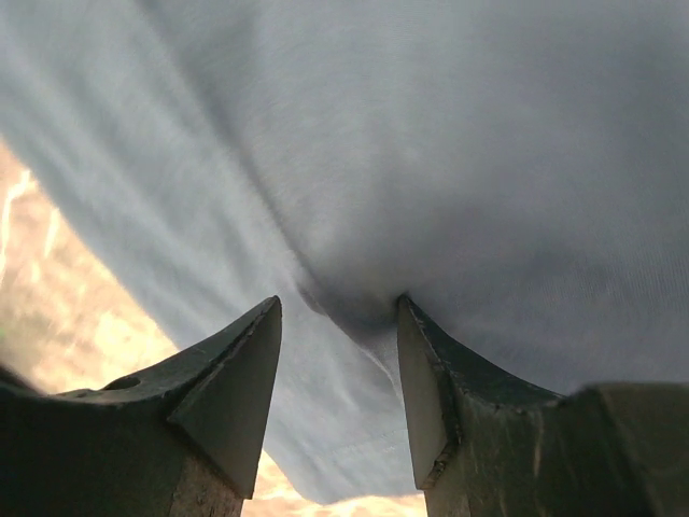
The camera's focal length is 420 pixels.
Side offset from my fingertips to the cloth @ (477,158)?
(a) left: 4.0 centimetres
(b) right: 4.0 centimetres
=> (b)
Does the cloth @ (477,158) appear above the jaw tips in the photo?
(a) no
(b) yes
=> (b)
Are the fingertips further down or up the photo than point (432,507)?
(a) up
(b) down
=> (a)
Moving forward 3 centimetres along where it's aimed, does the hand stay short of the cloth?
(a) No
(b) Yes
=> (a)
